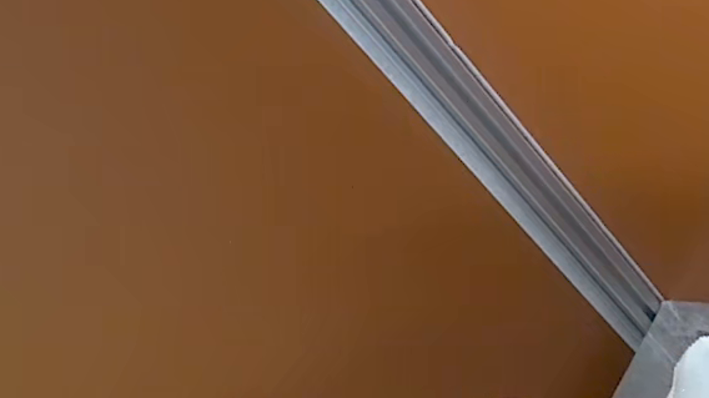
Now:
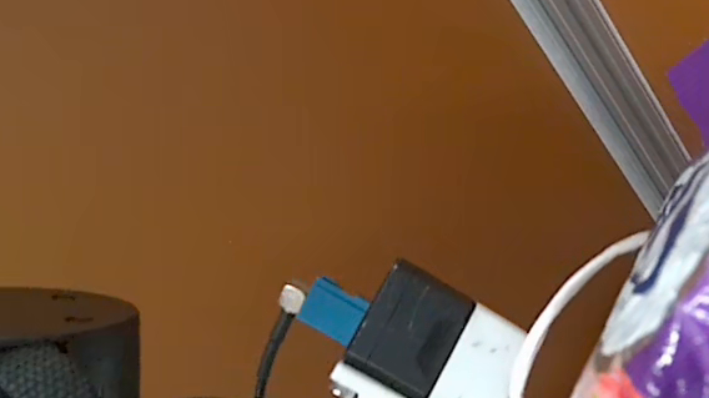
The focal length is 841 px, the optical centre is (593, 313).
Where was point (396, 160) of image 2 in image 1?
[338, 295]
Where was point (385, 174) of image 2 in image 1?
[328, 309]
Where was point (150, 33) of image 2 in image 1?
[93, 213]
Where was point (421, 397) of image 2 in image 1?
out of view
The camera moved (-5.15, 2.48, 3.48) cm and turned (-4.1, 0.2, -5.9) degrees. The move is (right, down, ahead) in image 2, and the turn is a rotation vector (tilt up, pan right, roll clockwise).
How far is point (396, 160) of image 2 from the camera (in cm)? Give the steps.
Match in image 1: (338, 295)
Lens distortion: small, but non-square pixels can throw off triangulation
Estimated depth: about 61.4 cm
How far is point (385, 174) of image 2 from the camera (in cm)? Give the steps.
Match in image 1: (328, 309)
Lens distortion: small, but non-square pixels can throw off triangulation
Estimated depth: about 61.0 cm
